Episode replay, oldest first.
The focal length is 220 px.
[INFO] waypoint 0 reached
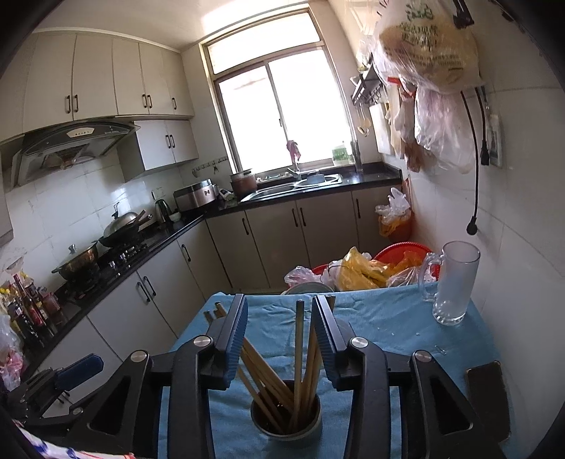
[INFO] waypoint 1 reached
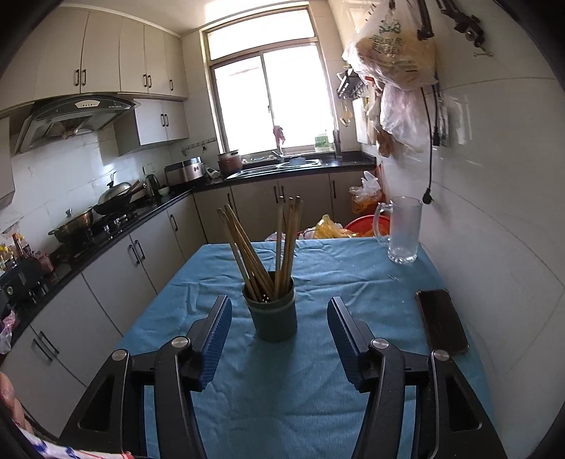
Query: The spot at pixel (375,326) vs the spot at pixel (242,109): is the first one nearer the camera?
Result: Yes
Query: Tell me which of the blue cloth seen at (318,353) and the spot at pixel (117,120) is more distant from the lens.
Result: The spot at pixel (117,120)
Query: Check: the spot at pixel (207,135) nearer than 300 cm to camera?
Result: Yes
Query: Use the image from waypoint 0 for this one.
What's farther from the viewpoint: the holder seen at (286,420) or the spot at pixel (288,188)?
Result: The spot at pixel (288,188)
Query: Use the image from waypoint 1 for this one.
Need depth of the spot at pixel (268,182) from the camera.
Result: About 152.7 cm
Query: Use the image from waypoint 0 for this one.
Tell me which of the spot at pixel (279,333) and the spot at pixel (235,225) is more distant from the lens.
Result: The spot at pixel (235,225)
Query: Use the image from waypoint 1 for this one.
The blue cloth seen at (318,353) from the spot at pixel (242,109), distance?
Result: About 222.7 cm
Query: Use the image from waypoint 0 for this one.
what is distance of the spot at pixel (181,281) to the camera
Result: About 130.0 cm
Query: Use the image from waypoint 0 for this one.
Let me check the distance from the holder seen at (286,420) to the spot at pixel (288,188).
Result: About 155.0 cm
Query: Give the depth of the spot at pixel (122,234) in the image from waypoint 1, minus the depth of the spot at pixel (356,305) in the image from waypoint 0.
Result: 51.9 cm
